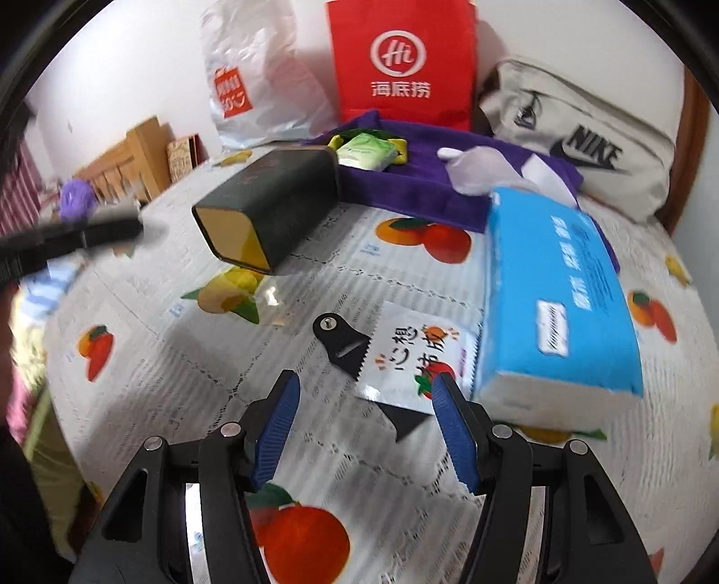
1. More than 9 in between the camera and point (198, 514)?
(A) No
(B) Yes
A
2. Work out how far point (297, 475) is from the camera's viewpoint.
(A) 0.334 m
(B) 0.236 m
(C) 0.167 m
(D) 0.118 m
D
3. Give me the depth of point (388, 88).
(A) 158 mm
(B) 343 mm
B
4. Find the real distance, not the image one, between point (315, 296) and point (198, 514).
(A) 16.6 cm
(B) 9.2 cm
A
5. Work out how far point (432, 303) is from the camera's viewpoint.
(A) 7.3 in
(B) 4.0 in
A
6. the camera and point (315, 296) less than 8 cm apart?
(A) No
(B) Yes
A
